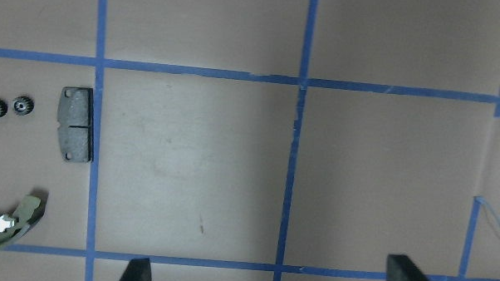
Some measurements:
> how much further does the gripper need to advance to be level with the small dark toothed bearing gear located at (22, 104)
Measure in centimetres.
Ignoring sideways offset, the small dark toothed bearing gear located at (22, 104) is ahead of the fingertips along the approach axis by 31.7 centimetres.
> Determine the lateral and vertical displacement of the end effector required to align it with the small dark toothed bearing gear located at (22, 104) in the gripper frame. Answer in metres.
The in-plane displacement from the gripper axis to the small dark toothed bearing gear located at (22, 104) amounts to 0.275 metres left and 0.051 metres up.
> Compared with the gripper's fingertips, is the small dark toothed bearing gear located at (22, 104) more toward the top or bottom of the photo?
The small dark toothed bearing gear located at (22, 104) is nearer the top of the photo than the gripper's fingertips.
